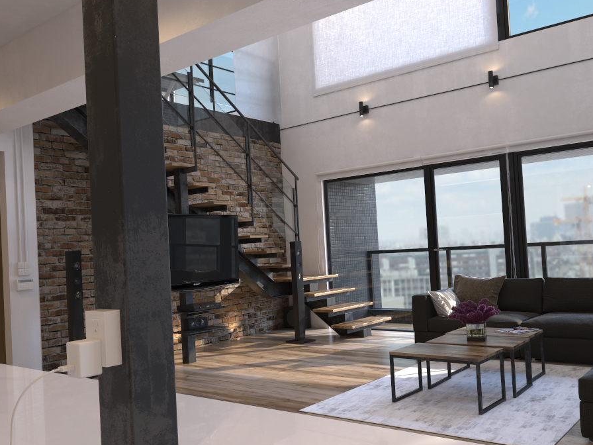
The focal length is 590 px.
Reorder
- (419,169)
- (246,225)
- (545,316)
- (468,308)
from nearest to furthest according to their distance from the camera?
1. (468,308)
2. (545,316)
3. (246,225)
4. (419,169)

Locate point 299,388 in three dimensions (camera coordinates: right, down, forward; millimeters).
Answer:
(24, 1314, 4626)

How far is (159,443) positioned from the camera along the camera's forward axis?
41.6 inches

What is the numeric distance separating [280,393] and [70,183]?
3.15 meters

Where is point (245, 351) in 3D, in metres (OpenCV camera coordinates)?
(-0.57, 1.44, 6.55)

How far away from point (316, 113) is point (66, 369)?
7.44 m

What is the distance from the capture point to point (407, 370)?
16.5ft

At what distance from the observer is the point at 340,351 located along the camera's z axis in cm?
619

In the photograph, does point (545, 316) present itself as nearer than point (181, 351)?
Yes

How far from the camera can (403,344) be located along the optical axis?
638 cm

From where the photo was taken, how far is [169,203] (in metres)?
6.37

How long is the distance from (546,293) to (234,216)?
330cm

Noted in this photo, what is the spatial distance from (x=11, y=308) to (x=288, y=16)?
4086 millimetres

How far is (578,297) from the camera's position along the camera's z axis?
5.50m

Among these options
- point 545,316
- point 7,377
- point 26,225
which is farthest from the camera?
point 26,225

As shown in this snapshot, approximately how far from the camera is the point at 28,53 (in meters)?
4.04

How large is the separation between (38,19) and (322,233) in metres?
4.93

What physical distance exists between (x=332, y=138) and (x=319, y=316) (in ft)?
7.94

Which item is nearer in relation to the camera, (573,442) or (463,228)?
(573,442)

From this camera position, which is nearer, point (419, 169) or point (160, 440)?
point (160, 440)

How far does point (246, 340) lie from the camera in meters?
7.39

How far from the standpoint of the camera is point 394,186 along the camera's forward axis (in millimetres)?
7465

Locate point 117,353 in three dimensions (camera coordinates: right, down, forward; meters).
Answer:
(-0.31, 0.23, 1.03)
